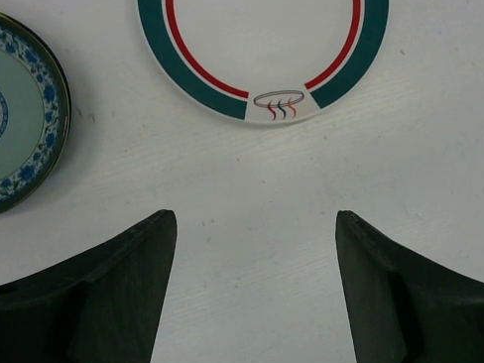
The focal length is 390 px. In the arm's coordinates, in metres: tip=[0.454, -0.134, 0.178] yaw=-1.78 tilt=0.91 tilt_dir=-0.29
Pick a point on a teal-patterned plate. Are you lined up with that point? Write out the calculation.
Teal-patterned plate: at (10, 100)
Where the gripper would land, going straight down: (242, 199)
Gap right in the image ≈ -0.170 m
Gap up in the image ≈ 0.074 m
Image right, in the arm's axes = (cos(yaw), sin(yaw)) = (cos(-1.78), sin(-1.78)) = (-0.208, -0.978)
Image up, in the arm's axes = (-sin(yaw), cos(yaw)) = (0.978, -0.208)
Move = gap right · image right + gap up · image up = -0.170 · (-0.208, -0.978) + 0.074 · (0.978, -0.208) = (0.108, 0.151) m
New position = tip + move = (0.454, -0.134) + (0.108, 0.151) = (0.562, 0.017) m
Distance to move = √(0.108² + 0.151²) = 0.186 m
Lined up (within 0.02 m)? 0.186 ≥ 0.02, so no
